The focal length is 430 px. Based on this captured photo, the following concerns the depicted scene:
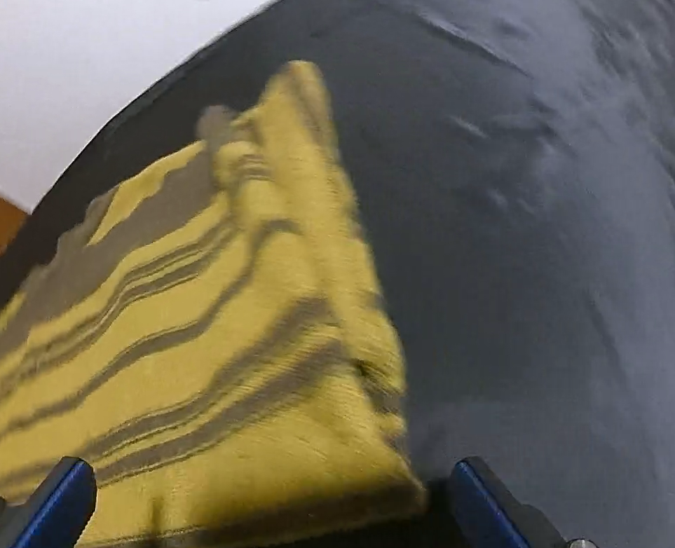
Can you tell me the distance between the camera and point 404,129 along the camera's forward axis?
23.2 centimetres

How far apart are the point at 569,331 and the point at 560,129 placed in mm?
102

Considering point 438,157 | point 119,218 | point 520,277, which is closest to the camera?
point 520,277

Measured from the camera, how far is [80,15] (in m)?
1.088

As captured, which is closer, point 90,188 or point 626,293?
point 626,293

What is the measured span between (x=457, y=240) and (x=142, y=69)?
156.0 centimetres

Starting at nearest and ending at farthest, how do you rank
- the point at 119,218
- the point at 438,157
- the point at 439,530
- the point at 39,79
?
the point at 439,530 → the point at 438,157 → the point at 119,218 → the point at 39,79

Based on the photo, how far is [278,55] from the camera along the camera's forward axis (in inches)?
13.86

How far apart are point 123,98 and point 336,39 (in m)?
1.425

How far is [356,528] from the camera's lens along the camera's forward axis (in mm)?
140

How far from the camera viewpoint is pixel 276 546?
149 millimetres

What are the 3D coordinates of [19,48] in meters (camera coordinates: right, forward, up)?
(-1.057, 1.070, 0.859)

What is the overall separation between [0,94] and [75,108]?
12.69 inches

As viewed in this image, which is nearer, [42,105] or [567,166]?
[567,166]

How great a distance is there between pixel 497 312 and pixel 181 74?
0.453m

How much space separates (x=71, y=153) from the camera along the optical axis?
1488 millimetres

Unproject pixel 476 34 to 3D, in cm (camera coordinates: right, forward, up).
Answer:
(9.6, 24.4, 15.9)

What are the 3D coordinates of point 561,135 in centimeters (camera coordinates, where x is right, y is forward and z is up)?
(10.9, 18.2, 6.9)

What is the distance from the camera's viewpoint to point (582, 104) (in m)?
0.184

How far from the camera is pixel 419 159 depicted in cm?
21.6

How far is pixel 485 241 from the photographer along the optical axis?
0.580 feet

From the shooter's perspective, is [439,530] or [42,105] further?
[42,105]

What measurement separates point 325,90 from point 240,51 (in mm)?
176
